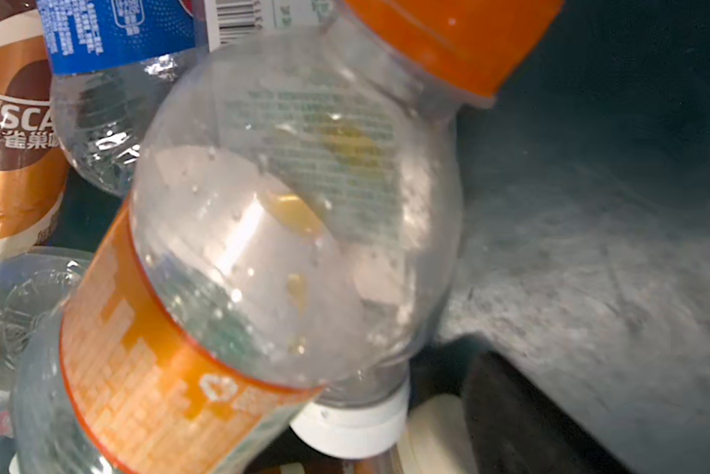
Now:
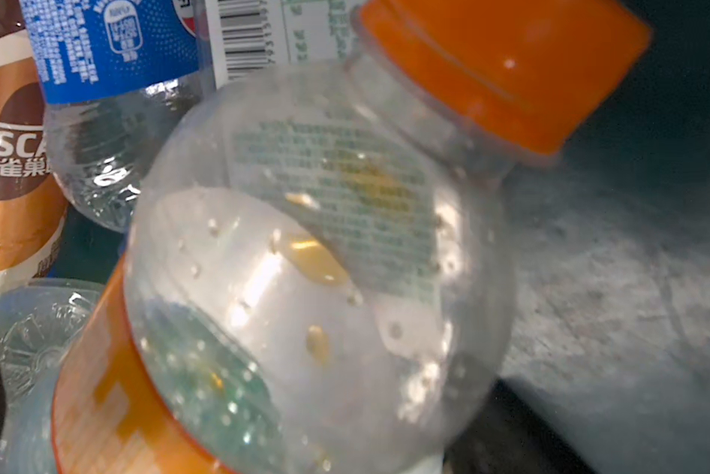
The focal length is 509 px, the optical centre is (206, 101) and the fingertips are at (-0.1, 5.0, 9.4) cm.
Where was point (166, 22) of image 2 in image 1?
[167, 1]
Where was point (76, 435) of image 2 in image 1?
[83, 352]
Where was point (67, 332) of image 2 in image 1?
[61, 297]
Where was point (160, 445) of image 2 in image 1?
[161, 347]
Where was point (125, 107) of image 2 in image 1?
[127, 77]
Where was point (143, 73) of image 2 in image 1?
[144, 46]
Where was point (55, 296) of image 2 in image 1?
[54, 263]
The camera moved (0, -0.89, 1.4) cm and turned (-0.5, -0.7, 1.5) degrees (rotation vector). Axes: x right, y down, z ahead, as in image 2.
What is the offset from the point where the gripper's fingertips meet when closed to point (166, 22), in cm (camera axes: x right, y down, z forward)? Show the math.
In image 1: (167, 1)
Lens distortion: small, but non-square pixels can throw off triangulation
Depth by eye ≈ 13.7 cm
Right of the camera = (x - centre x) * depth / focal length = (166 - 206) * 13.7 / 509 = -1.1 cm
Down from the camera = (y - centre y) * depth / focal length = (22 - 101) * 13.7 / 509 = -2.1 cm
From the fingertips = (right, down, depth) - fingertips = (-1.1, -2.1, 13.7) - (-0.1, 5.0, 9.4) = (-1.0, -7.1, 4.3) cm
Between the fingers? no
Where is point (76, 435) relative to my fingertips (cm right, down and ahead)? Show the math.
In image 1: (83, 352)
Lens distortion: small
Corrected for the turn = (83, 352) rotated by (0.5, 0.7, -1.5) degrees = (97, 349)
Disparity in y = 349 - 435 = -86 px
Pixels from centre = 349 - 101 = 248 px
Depth = (focal length * move down - pixels from centre * move ahead) / disparity = (509 * (-0.89) - 248 * 1.4) / (-86) = (-453.01 - 347.2) / (-86) = -800.21 / (-86) = 9.3 cm
Right of the camera ≈ -2.4 cm
Down from the camera ≈ 5.7 cm
From the fingertips = (right, down, depth) - fingertips = (-2.4, 5.7, 9.3) - (-0.1, 5.0, 9.4) = (-2.3, 0.7, -0.1) cm
Between the fingers? maybe
